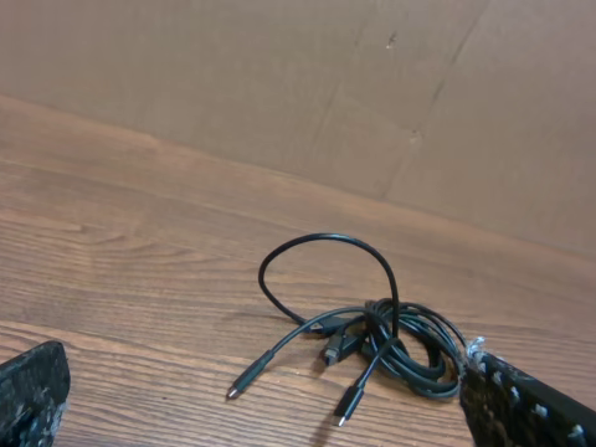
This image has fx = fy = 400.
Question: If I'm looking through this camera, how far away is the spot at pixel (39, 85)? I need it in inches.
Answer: 20.3 inches

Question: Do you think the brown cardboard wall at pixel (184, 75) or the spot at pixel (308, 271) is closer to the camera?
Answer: the spot at pixel (308, 271)

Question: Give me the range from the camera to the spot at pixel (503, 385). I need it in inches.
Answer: 3.2 inches

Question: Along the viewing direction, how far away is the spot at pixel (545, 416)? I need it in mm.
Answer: 70 millimeters

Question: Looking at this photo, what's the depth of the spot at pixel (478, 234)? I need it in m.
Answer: 0.697 meters

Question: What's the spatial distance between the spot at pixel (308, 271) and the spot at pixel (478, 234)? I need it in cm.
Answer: 39.8 centimeters

